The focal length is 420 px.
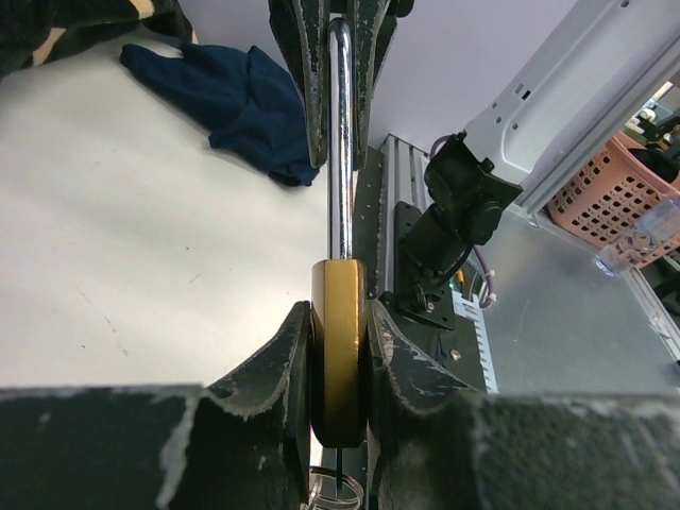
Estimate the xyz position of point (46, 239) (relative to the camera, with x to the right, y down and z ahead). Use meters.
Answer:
(-0.220, -0.011, 0.300)

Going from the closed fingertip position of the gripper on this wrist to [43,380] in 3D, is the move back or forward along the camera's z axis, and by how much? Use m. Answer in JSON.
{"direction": "forward", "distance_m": 0.090}

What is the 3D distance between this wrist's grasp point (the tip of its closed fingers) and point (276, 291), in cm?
22.8

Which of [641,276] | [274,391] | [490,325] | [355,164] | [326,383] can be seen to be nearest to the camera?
[274,391]

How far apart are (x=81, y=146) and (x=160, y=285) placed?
0.561ft

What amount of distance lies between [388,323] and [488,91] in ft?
2.159

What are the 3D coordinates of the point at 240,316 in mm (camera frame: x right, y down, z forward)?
(-85, 50, 333)

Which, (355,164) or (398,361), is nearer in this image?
(398,361)

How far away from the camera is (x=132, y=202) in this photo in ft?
1.185

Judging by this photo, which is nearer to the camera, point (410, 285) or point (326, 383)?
point (326, 383)

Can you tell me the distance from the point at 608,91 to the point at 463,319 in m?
0.460

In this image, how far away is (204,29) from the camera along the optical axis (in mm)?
639

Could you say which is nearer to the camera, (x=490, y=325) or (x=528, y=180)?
(x=490, y=325)

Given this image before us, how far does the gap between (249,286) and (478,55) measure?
1.698ft

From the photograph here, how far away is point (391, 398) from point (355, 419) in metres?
0.033

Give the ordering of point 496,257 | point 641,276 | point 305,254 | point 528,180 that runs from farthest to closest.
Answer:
point 641,276
point 528,180
point 496,257
point 305,254

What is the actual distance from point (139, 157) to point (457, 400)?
43.9cm

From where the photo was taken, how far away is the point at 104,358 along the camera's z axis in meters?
0.263

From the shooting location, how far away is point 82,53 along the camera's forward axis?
0.476 meters

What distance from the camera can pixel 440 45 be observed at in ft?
2.055

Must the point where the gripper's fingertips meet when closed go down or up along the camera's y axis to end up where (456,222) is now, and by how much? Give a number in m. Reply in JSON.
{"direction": "up", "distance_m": 0.050}

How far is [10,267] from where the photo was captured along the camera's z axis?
0.275 metres

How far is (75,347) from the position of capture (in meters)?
0.260

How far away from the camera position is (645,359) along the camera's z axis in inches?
23.12

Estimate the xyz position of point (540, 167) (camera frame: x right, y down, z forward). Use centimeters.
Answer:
(34.2, -15.4, 72.7)

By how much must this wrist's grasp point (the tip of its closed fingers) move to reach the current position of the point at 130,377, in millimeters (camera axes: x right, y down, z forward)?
(-136, 60, 113)

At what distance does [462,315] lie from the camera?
462 millimetres
